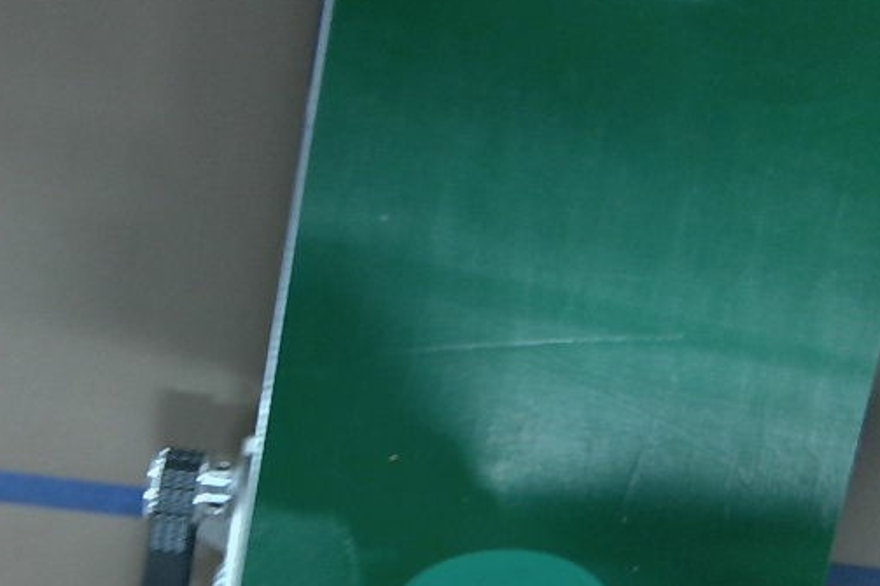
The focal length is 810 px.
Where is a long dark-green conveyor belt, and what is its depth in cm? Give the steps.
Position in the image: (607, 200)
Edge pixels: (282, 297), (868, 389)
Span in the image = √((868 - 282)² + (389 - 297)²) = 593 px
True span ≈ 14.6 cm
Distance from the camera = focal length · true span / span in the image = 810 · 14.6 / 593 = 19.9 cm
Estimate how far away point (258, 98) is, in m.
0.244
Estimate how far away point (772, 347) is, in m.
0.200
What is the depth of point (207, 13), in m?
0.239
